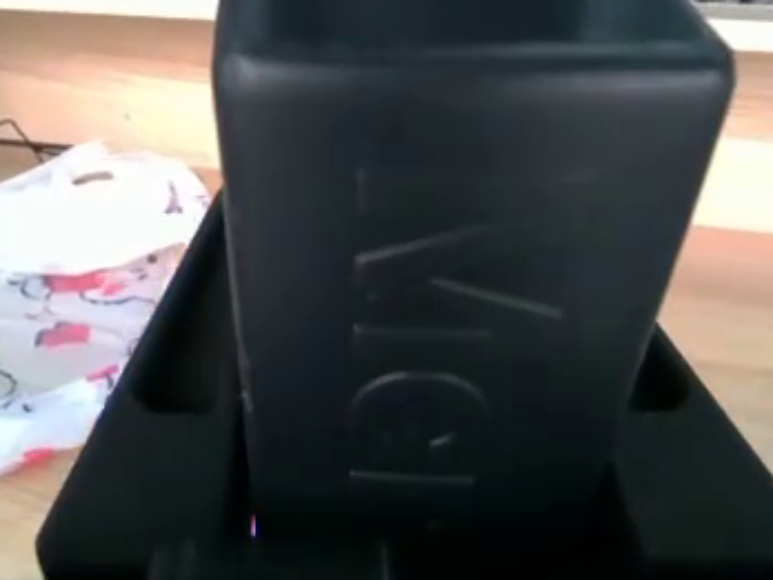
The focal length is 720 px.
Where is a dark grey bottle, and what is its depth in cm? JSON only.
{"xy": [476, 81], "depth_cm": 4.9}
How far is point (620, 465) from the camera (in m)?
0.074
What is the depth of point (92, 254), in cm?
45.8
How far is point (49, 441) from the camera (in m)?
0.299
